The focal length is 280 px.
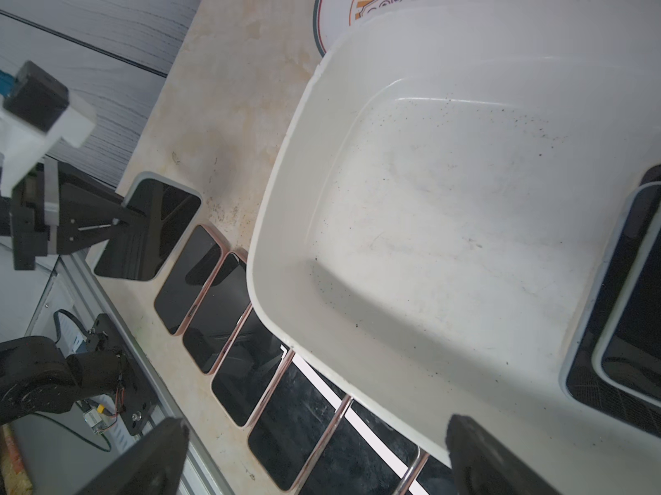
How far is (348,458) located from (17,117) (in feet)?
1.23

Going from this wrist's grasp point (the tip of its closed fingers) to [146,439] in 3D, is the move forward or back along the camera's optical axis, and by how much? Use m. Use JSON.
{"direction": "back", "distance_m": 0.019}

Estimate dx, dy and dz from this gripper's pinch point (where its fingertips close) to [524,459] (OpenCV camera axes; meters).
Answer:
(0.135, 0.080, 0.096)

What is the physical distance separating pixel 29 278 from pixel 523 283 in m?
0.84

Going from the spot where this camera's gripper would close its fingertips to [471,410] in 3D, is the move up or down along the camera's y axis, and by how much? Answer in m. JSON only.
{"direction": "down", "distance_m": 0.065}

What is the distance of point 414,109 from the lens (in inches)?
11.38

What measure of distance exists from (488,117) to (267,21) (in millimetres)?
331

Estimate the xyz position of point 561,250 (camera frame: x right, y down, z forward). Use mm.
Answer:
(179, 2, 226)

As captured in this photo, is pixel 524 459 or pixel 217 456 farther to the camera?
pixel 217 456

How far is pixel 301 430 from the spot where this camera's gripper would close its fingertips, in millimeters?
235

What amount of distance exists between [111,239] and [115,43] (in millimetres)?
388

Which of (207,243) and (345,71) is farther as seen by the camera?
(207,243)

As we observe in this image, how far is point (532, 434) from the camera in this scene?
0.21 m

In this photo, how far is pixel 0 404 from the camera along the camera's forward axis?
0.28m

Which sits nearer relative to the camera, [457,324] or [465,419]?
[465,419]

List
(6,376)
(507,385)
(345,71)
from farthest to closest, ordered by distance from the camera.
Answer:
1. (6,376)
2. (345,71)
3. (507,385)

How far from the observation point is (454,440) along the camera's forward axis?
88 millimetres

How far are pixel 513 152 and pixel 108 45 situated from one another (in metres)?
0.62

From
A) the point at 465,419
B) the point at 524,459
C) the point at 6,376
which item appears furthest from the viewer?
the point at 6,376

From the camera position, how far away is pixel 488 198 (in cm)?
25.3

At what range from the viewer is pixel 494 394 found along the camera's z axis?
0.23 meters

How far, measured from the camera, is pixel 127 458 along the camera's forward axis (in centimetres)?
6.6

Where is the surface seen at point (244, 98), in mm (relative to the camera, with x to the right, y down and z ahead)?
(-125, -198, 401)

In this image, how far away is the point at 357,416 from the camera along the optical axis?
0.27 metres

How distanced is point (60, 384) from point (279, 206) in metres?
0.36

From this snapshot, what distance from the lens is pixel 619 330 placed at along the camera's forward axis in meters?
0.19

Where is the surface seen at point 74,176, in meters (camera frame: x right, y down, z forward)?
(-0.239, -0.062, 0.250)
